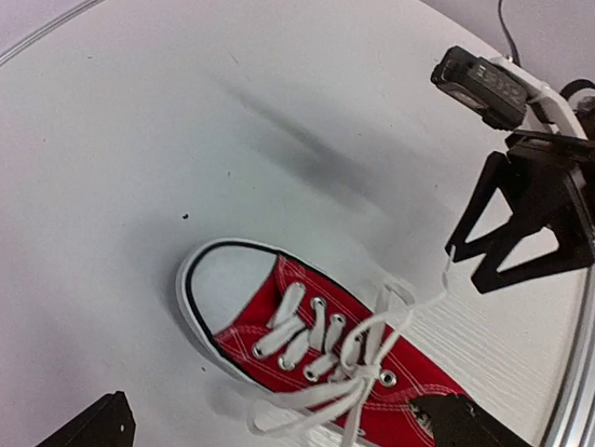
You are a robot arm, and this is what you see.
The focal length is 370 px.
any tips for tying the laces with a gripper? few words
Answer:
Pinch gently, pull slowly, avoid snagging
Find the depth of the nearer-centre shoe at pixel (324, 351). Measure in m. Round it.
Answer:
0.21
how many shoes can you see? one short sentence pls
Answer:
There is one shoe.
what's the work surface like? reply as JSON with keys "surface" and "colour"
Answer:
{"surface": "smooth tabletop", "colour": "white"}
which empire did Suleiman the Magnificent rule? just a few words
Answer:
The Ottoman Empire
what is the distance from camera to point (510, 379) minus the distance to point (98, 437)
Measure in m. Round it.
Answer:
0.19
